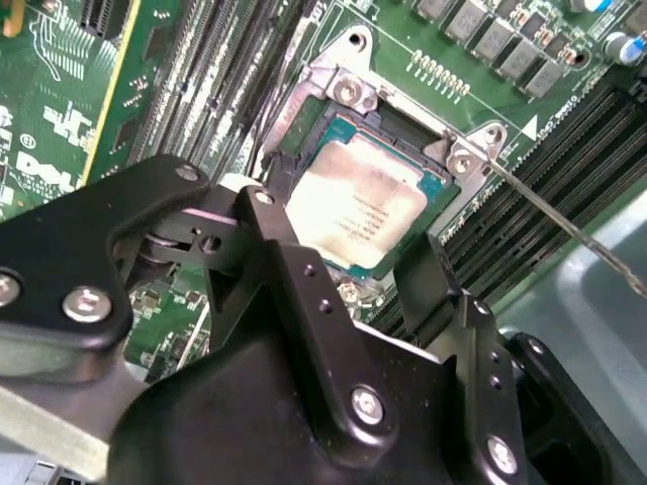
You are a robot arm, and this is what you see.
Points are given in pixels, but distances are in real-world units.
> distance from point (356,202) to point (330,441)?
Roughly 9.4 cm.
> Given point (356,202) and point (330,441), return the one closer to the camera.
Point (330,441).
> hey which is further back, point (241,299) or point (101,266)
Point (241,299).
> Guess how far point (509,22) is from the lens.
Roughly 11.7 cm.
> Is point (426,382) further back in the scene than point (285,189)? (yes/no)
No.
